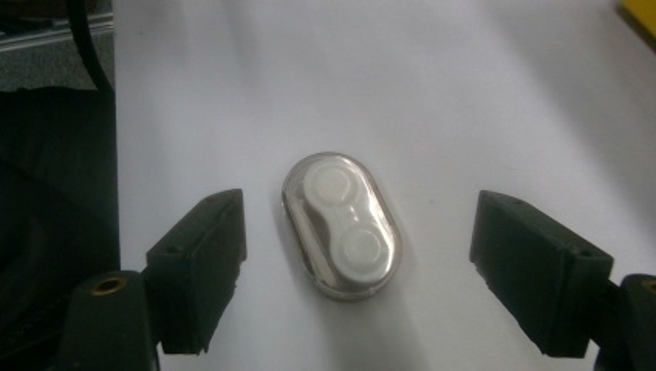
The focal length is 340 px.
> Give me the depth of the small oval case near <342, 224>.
13.9 cm
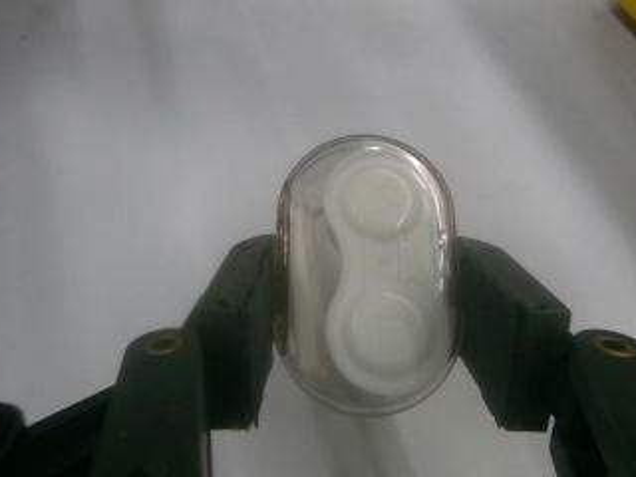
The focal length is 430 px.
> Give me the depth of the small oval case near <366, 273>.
8.1 cm
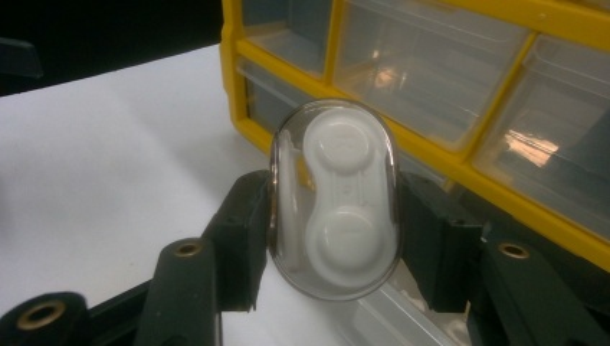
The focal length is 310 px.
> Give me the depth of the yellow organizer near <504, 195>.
18.5 cm
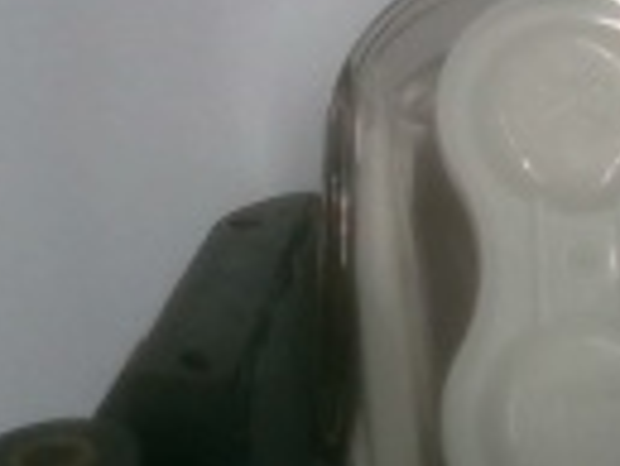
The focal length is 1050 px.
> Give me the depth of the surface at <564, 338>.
8.0 cm
